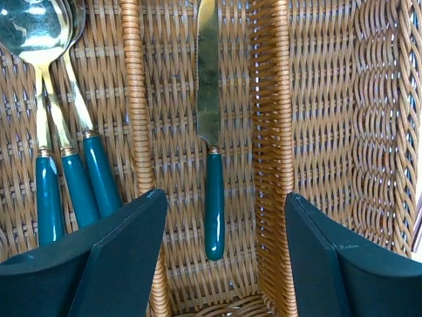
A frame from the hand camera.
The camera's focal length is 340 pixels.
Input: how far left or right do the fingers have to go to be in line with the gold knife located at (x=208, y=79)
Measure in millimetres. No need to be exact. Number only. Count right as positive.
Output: -14
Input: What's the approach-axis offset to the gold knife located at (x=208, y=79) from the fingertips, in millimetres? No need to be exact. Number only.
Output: 109
